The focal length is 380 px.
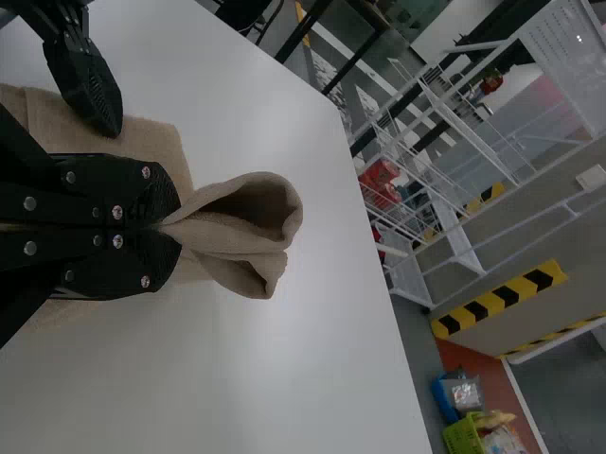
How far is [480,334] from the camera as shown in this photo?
2323 millimetres

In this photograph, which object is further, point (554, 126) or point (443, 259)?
point (443, 259)

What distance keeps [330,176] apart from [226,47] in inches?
13.79

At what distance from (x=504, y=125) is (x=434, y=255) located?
973mm

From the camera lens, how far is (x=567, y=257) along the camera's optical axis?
6.139ft

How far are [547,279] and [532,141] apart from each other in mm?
813

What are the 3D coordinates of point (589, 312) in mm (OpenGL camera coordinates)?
(1701, -532, -2227)

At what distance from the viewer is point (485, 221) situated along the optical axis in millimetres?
2330

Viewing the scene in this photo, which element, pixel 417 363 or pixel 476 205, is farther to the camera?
pixel 476 205

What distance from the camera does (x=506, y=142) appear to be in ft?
6.96

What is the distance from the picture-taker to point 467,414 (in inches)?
67.57

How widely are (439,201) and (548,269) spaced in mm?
686

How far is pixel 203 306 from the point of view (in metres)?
0.38

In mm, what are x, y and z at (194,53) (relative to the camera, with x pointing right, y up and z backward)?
(-204, 311, -670)

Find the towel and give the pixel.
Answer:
(251, 213)

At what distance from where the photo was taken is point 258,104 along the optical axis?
0.72 metres

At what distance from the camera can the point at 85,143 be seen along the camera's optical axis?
1.235ft

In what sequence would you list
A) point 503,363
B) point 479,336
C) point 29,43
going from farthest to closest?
point 503,363
point 479,336
point 29,43
